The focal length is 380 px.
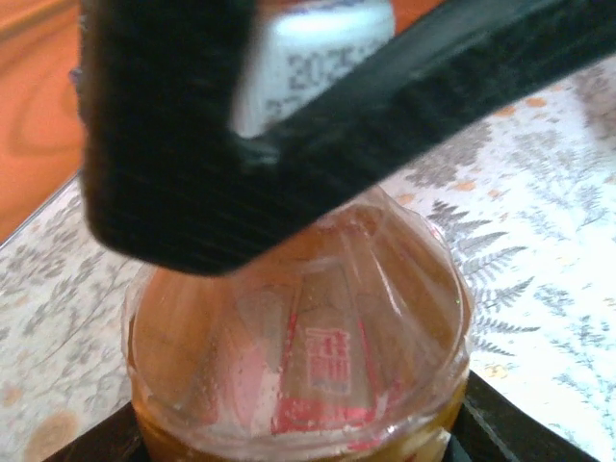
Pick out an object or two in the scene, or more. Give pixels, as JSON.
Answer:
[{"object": "amber bottle", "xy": [308, 347]}]

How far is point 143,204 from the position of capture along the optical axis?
0.091 ft

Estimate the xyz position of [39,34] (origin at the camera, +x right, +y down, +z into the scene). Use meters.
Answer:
(-0.388, -0.283, 0.537)

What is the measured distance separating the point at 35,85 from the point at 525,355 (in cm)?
68.0

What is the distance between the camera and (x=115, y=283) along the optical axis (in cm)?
37.7

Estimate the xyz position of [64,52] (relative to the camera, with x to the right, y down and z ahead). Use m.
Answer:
(-0.375, -0.274, 0.572)

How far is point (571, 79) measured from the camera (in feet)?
1.453

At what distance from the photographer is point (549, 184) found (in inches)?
13.31

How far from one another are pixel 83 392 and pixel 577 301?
0.380 metres

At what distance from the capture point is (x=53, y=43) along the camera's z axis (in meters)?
0.556

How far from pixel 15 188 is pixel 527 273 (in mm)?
636

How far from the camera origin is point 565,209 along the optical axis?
31.5cm

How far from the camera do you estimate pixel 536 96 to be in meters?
0.435

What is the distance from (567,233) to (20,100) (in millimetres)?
679

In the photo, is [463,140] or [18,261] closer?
[463,140]

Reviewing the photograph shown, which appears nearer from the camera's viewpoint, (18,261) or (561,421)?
(561,421)

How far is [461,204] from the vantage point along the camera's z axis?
34.6cm

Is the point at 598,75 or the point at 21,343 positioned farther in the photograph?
the point at 598,75
